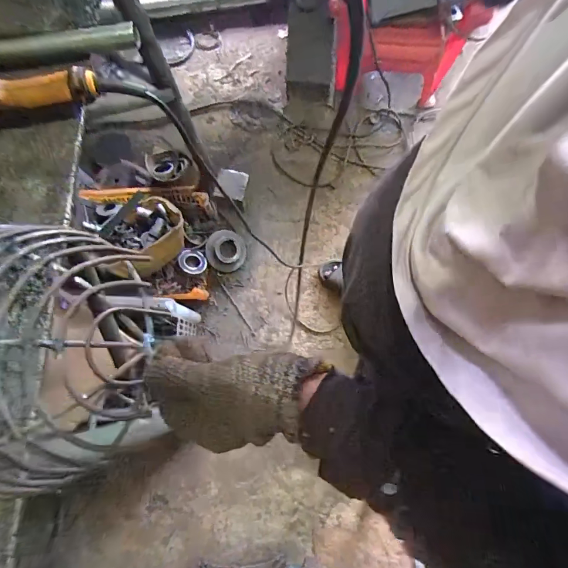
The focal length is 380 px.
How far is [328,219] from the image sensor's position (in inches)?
52.50

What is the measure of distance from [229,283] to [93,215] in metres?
0.473

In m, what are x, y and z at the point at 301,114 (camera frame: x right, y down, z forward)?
(0.064, -0.628, 1.412)

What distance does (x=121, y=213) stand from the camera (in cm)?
116.8

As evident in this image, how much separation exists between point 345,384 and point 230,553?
112.4cm

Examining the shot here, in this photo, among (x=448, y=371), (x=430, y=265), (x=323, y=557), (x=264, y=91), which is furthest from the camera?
(x=264, y=91)

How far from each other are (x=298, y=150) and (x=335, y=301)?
0.567 m

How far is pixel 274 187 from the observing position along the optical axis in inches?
53.69

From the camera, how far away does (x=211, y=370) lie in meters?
0.297

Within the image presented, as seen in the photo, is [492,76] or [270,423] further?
[270,423]

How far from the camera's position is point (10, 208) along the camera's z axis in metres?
0.400

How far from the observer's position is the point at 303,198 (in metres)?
1.359

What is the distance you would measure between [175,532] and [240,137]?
1325 mm

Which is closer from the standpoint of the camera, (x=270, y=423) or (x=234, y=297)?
(x=270, y=423)

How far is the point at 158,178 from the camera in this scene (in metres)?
1.246

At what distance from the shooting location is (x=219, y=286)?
1270mm

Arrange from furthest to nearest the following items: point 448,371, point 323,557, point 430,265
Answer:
point 323,557 → point 430,265 → point 448,371

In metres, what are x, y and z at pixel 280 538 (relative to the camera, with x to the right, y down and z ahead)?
(-0.012, 0.770, 1.155)

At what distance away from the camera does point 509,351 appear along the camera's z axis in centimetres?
19.0

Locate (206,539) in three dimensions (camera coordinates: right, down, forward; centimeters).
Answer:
(-23.8, 78.1, 116.6)

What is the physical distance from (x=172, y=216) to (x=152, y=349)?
0.910 metres

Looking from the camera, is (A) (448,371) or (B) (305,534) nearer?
(A) (448,371)

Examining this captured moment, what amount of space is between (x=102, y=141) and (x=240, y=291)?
698 mm
